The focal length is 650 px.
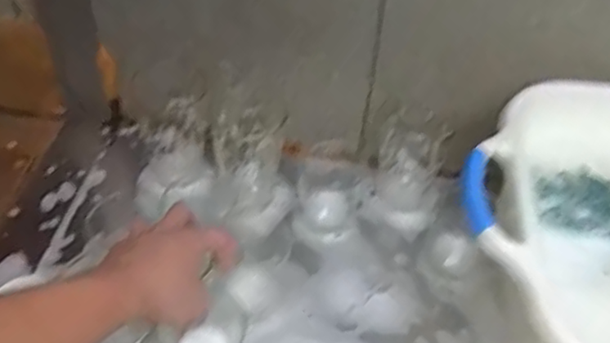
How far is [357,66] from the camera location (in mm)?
784

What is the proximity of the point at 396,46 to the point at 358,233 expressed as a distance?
0.225 m

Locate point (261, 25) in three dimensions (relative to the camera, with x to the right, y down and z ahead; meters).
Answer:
(-0.052, -0.174, 0.779)

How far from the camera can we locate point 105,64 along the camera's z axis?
32.55 inches

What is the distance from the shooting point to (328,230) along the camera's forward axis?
2.531ft

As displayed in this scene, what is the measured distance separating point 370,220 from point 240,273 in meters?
0.191

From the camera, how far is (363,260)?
2.466 feet

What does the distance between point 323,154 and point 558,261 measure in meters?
0.348

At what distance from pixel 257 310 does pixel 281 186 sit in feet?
0.576

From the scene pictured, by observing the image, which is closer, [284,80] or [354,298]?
[354,298]

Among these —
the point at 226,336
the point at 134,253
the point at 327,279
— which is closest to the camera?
the point at 134,253

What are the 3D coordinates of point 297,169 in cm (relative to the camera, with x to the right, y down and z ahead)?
(-1.0, -0.2, 80.4)

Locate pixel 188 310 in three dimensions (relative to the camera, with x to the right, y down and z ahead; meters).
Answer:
(-0.103, 0.123, 0.569)

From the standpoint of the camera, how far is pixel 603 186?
0.675 m

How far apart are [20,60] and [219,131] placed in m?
0.620

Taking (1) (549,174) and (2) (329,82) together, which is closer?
(1) (549,174)

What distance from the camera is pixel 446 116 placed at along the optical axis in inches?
31.12

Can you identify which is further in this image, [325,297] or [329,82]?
[329,82]

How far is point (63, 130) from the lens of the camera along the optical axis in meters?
0.900

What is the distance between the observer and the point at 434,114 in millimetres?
794

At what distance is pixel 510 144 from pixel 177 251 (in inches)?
13.34

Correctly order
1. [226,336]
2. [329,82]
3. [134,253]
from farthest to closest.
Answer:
1. [329,82]
2. [226,336]
3. [134,253]

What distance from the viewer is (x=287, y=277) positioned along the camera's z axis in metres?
0.725
